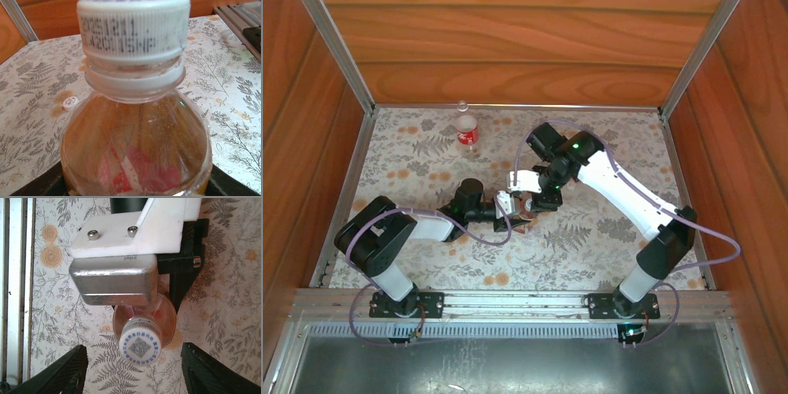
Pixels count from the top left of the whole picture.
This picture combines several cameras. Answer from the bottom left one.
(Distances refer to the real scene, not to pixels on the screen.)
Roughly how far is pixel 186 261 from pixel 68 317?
0.268 meters

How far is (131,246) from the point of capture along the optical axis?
0.226 ft

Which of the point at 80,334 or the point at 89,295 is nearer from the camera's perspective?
the point at 89,295

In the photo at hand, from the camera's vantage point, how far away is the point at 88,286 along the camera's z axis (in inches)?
2.95

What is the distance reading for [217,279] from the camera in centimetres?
29.1

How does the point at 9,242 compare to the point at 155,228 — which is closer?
the point at 155,228

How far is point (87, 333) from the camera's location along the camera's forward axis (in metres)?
0.296

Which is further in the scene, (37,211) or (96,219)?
(37,211)

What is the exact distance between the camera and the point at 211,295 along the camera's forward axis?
293 mm

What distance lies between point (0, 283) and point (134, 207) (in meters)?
0.294

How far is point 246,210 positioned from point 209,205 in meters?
0.068

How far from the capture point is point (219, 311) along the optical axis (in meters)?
0.296

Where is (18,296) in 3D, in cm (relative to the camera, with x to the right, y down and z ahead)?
(-20.4, -0.1, 28.5)

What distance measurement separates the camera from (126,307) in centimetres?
16.2

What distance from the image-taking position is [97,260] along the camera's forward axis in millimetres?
72

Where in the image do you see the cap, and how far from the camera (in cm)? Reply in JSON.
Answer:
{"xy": [141, 345], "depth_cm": 10.4}

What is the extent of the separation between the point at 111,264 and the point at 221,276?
0.283 m

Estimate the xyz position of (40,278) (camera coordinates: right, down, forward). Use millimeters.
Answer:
(-164, -35, 286)
